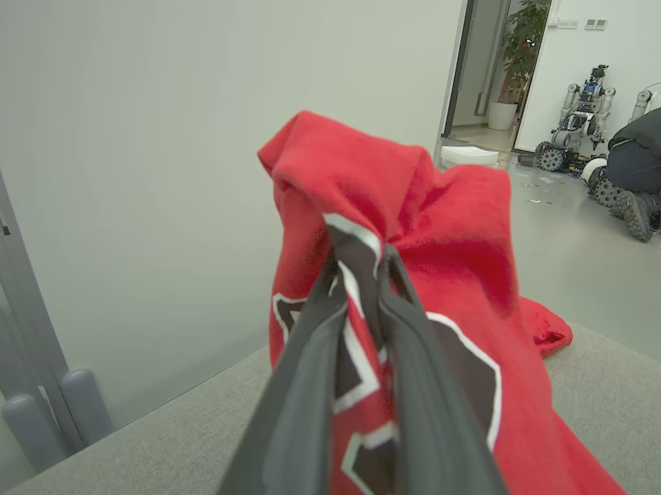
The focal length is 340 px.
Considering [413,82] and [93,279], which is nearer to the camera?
[93,279]

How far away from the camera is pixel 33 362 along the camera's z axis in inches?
18.66

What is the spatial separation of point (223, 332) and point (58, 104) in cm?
45.2

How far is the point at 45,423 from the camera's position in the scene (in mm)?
502

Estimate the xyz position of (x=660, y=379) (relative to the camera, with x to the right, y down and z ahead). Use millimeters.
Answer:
(457, 185, 425)

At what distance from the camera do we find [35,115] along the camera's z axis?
380 mm

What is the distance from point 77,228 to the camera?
0.451 m

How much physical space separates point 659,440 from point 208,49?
740 millimetres

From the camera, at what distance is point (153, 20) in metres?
0.418

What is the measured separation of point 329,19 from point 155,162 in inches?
15.35

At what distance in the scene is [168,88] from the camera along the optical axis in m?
0.457

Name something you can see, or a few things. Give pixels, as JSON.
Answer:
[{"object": "red garment", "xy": [443, 227]}]

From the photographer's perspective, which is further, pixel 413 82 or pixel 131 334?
pixel 413 82

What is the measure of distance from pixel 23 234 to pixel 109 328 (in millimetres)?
182

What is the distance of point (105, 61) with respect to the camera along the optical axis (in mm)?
403

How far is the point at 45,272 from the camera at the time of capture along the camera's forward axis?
44.6 centimetres

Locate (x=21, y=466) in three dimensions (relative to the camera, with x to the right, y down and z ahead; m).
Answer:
(-0.453, 0.322, 0.501)

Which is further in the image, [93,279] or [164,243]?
[164,243]
